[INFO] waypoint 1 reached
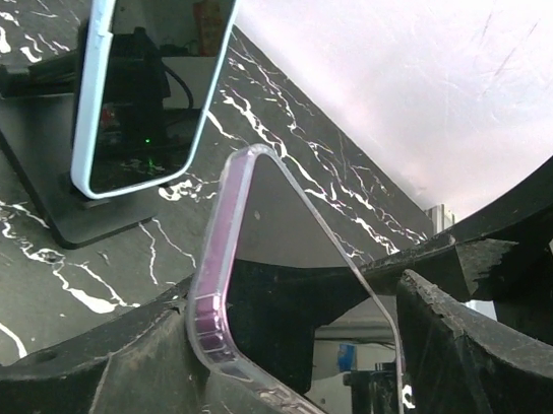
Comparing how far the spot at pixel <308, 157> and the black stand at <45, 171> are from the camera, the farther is the spot at pixel <308, 157>.
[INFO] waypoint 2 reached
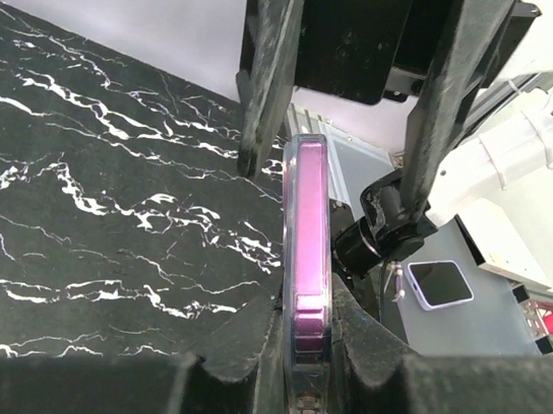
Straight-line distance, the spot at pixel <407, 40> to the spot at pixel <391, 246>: 348 millimetres.
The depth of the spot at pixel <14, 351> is 320 millimetres.
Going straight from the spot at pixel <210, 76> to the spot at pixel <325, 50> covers 495 millimetres.
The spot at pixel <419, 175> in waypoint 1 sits 610 millimetres from the camera.
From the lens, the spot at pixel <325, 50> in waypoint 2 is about 175 millimetres away.
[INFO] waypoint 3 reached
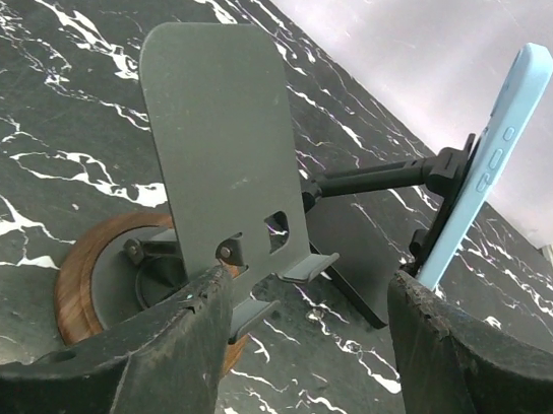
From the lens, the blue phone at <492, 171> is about 219 millimetres away.
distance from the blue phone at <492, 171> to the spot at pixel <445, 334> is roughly 161 millimetres
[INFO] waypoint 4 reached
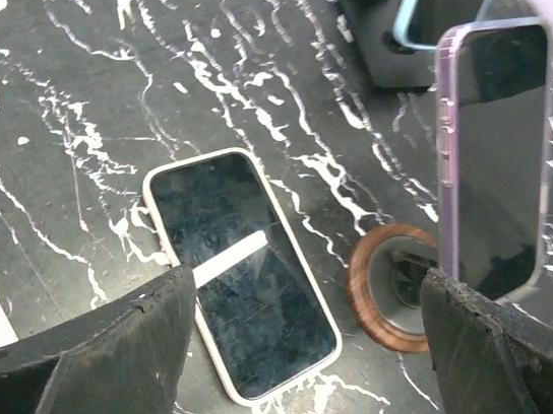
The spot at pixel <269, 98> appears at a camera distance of 335 millimetres.
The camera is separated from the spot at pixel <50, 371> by 70 millimetres.
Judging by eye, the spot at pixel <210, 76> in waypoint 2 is 642 millimetres from the camera.
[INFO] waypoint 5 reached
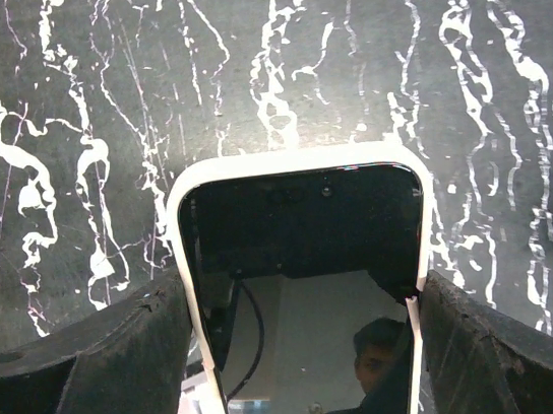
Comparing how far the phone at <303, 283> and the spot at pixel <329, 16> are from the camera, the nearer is the phone at <303, 283>.
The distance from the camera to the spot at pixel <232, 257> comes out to 134 millimetres.
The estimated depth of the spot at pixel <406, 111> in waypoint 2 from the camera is 783 millimetres.
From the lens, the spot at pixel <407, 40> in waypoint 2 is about 173 millimetres away.
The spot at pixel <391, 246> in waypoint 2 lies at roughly 493 millimetres from the camera.
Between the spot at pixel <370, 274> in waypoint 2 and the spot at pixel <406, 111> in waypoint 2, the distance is 341 millimetres.
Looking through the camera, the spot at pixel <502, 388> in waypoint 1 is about 63 millimetres away.
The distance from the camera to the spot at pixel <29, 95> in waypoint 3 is 236 millimetres.
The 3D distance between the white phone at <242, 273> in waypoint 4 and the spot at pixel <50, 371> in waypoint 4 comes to 198 millimetres.
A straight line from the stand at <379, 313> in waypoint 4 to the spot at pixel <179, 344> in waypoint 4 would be 185 millimetres long.
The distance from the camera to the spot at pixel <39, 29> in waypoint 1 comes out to 324 millimetres.
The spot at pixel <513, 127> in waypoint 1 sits 526 millimetres from the camera.
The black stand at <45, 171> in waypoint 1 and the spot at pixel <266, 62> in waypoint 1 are 300 millimetres apart.
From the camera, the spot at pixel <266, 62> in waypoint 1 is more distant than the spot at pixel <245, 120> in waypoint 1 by 71 millimetres.
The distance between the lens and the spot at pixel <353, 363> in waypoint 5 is 149 millimetres.
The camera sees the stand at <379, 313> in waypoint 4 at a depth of 287 millimetres.
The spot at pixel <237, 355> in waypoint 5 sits 147 millimetres from the camera.
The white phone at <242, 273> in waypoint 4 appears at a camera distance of 266 millimetres.
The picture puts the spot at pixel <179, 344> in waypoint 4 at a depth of 132 millimetres.
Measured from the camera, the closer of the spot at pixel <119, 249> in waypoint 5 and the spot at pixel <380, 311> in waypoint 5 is the spot at pixel <380, 311> in waypoint 5.
